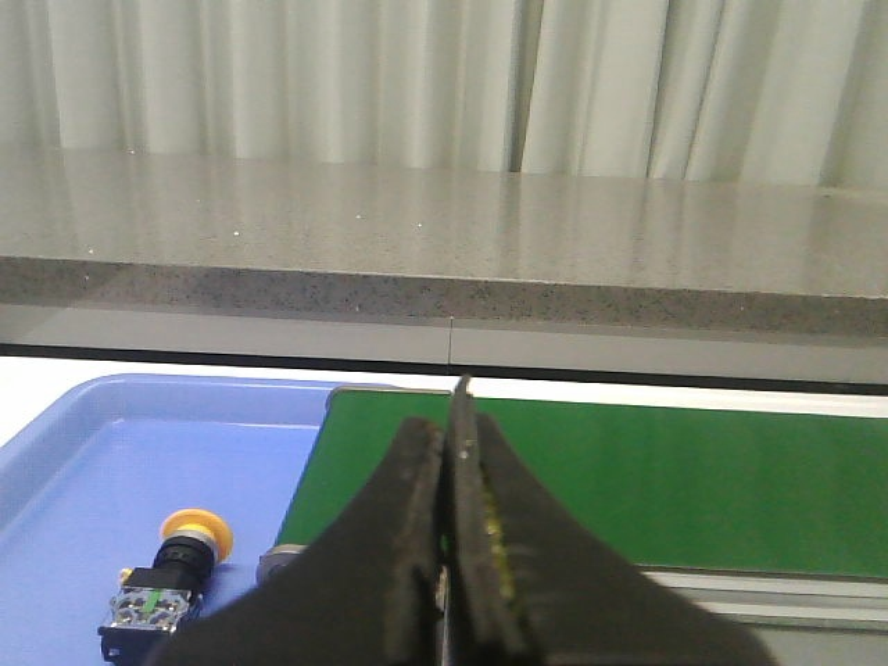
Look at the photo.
Query: How much more must the gripper move forward for its fingers to be level with the green tray near (688, 489)? Give it in centimeters.
Result: Around 20.2 cm to go.
Query: How much reach is still needed along the approach axis to get level with the blue tray near (131, 450)? Give it in centimeters.
Result: Approximately 32.5 cm.
Query: Sideways distance, fingertips to the blue tray near (131, 450)? Give it in centimeters.
Result: Best guess: 21.6 cm to the left.
Query: Give the lateral move that would center the gripper on the green tray near (688, 489). Give it in centimeters.
Result: I'd say 13.0 cm to the right.
